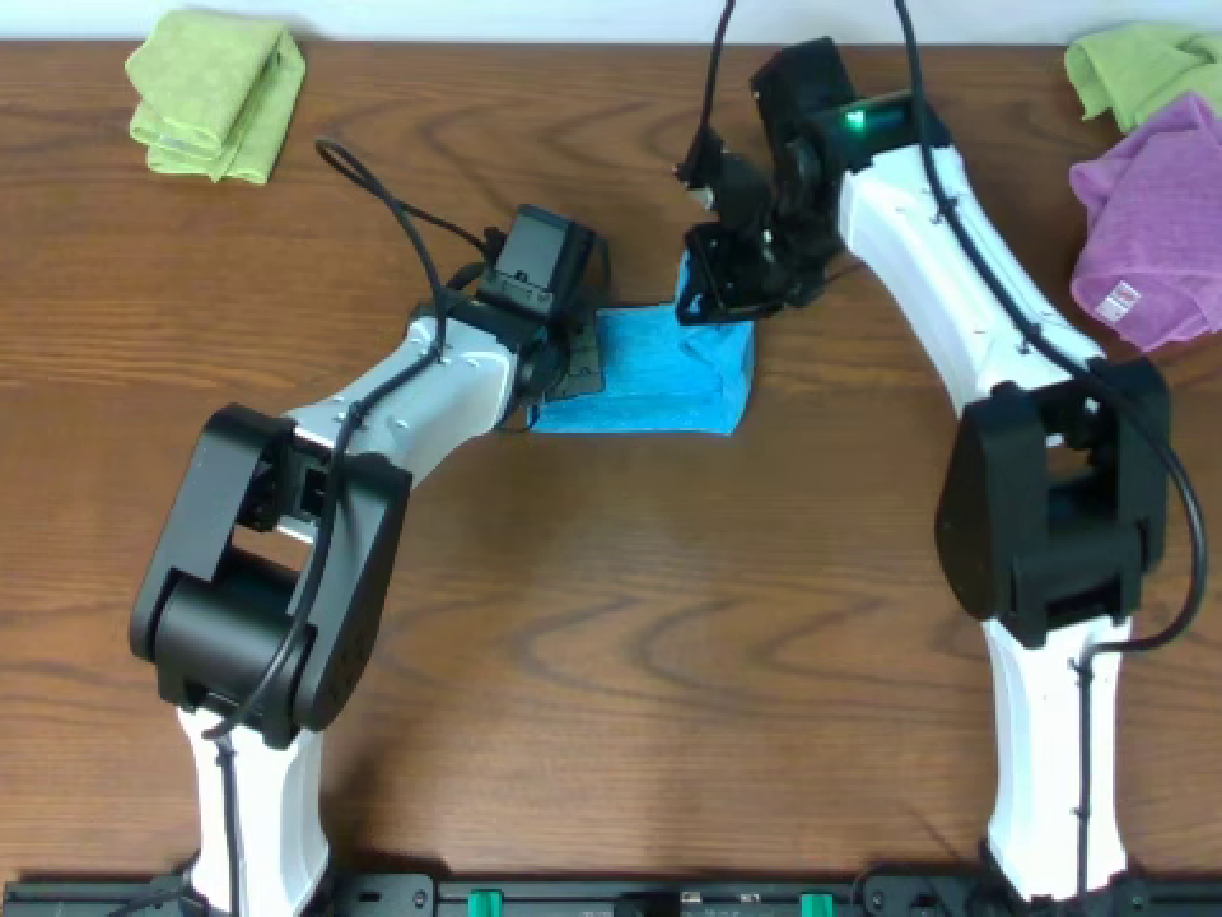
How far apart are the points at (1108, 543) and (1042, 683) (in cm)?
8.4
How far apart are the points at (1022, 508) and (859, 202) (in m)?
0.20
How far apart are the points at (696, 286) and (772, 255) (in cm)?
10.5
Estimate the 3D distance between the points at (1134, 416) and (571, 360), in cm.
43.3
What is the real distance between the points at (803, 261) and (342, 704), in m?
0.41
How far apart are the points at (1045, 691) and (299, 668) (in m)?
0.37
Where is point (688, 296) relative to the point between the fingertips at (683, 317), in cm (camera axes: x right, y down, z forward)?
0.3, -1.3, -2.0
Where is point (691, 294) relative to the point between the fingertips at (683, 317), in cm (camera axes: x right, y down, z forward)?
0.4, -1.4, -2.4
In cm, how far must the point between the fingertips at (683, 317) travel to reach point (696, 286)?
3.7
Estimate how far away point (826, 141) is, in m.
0.65
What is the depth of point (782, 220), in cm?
75.8
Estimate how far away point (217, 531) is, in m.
0.50
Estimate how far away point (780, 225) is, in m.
0.76
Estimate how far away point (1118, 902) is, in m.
0.67
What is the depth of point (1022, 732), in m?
0.62
